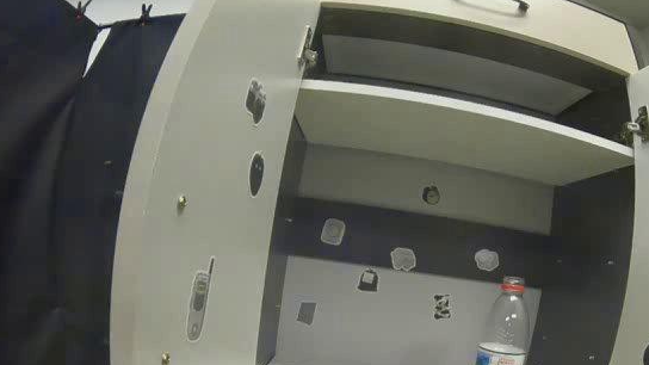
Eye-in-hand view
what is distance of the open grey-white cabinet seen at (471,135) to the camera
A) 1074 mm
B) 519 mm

B

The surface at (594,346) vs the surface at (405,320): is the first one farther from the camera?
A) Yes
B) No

B

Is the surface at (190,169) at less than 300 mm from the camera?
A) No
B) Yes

B

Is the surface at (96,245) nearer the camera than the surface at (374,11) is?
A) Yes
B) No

B

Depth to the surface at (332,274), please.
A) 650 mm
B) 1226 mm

A

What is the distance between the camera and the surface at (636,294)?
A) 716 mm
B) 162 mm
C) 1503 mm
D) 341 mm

D

